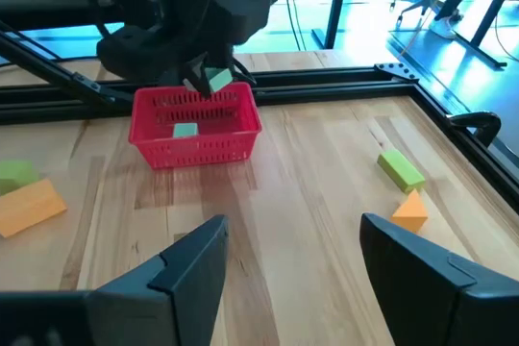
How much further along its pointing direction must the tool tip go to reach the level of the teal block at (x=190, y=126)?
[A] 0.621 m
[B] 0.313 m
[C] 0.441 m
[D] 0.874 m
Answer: [B] 0.313 m
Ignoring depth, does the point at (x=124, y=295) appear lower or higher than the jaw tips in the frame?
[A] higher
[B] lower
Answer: [B] lower
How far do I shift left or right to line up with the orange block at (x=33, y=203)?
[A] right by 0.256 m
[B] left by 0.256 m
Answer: [B] left by 0.256 m
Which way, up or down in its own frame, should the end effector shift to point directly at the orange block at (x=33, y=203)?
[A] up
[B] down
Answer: [B] down
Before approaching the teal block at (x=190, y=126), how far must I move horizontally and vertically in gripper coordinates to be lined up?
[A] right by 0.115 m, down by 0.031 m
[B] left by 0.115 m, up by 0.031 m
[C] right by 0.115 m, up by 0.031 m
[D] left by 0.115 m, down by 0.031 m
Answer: [D] left by 0.115 m, down by 0.031 m
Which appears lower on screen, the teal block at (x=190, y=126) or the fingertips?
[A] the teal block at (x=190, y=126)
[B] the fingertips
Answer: [B] the fingertips
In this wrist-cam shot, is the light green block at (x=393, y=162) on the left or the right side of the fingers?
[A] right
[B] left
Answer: [A] right
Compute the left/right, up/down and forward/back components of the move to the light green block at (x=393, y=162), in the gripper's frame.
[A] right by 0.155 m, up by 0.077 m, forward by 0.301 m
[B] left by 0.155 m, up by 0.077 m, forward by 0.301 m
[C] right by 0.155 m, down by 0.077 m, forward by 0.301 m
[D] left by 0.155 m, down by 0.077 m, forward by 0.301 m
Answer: [C] right by 0.155 m, down by 0.077 m, forward by 0.301 m
